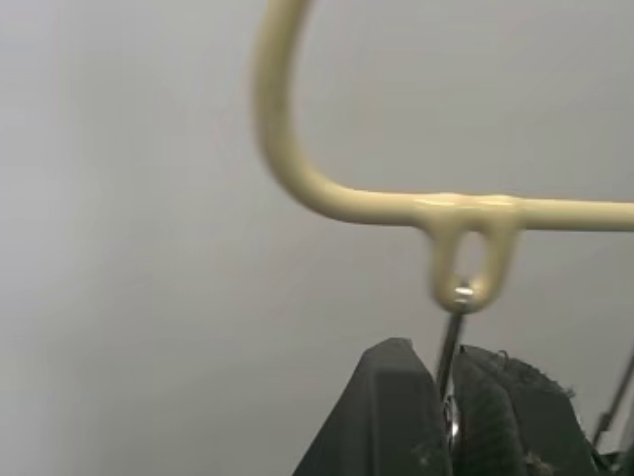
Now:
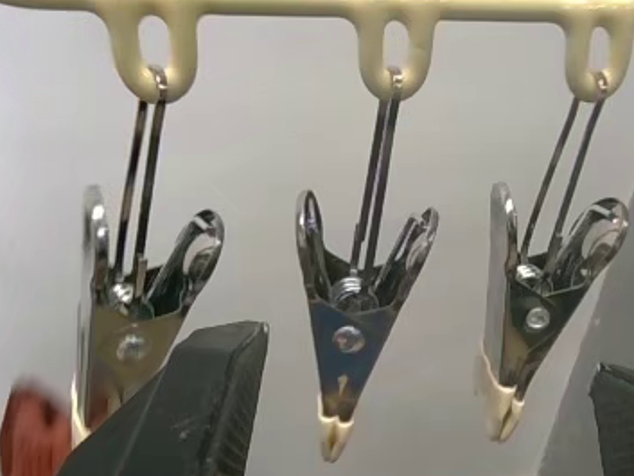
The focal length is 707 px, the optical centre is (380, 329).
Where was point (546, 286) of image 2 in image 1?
moved
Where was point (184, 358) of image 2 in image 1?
on the gripper
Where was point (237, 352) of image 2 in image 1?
on the gripper
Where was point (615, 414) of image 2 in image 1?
on the gripper
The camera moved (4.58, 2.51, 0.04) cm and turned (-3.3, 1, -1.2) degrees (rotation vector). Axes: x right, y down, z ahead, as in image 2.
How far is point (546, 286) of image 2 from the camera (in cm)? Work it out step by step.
In image 1: it moved, so can't triangulate
Depth by eye ≈ 22.0 cm
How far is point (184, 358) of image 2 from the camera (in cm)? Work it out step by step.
In image 1: it moves with the camera, so can't triangulate
Depth by eye ≈ 8.4 cm
